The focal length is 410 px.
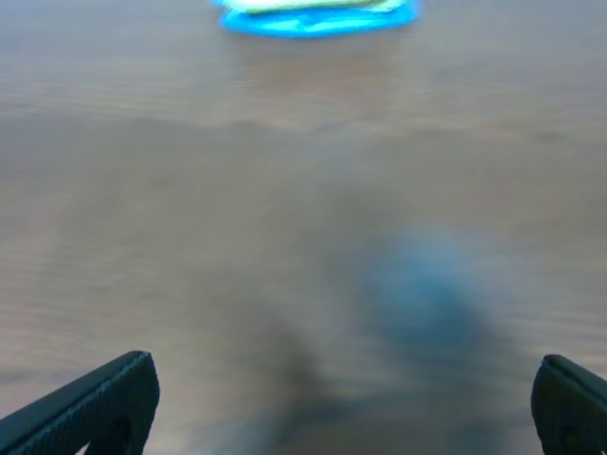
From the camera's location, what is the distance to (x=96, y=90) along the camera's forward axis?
343mm

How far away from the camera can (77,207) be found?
0.273 metres

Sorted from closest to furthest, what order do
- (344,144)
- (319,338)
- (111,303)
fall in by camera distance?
(319,338), (111,303), (344,144)

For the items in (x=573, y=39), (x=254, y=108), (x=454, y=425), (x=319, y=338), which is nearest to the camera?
(x=454, y=425)

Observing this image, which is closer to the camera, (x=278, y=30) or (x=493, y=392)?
(x=493, y=392)

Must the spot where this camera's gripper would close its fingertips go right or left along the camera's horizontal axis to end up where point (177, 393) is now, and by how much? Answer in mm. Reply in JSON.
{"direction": "left", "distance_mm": 67}

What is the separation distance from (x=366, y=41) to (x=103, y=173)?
0.804ft

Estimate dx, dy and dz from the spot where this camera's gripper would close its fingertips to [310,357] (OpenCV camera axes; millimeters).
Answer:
(-4, 31, 110)

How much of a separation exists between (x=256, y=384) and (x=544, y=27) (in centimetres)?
39.9

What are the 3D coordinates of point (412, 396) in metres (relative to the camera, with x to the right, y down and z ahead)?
(0.052, 0.080, 0.190)

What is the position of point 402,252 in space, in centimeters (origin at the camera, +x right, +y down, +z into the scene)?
(5.8, 1.4, 23.5)

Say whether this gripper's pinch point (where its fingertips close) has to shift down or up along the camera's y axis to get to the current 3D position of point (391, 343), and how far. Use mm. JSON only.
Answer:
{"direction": "down", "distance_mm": 25}

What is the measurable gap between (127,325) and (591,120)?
0.341m

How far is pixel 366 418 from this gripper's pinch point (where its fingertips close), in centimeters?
10.8

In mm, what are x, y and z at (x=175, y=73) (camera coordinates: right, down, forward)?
(-106, -128, 350)

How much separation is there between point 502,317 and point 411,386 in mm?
62

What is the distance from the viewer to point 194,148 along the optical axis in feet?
0.976

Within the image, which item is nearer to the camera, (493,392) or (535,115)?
(493,392)

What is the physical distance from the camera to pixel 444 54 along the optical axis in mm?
347

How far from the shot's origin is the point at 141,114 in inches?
12.73

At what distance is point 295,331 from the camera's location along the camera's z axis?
0.700 feet

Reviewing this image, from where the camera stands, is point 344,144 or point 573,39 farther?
point 573,39

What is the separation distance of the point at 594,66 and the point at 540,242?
0.668 ft

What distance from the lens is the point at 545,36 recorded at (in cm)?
35.6

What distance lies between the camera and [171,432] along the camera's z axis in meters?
0.191

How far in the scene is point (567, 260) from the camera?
0.732ft

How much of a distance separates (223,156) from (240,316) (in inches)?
4.80
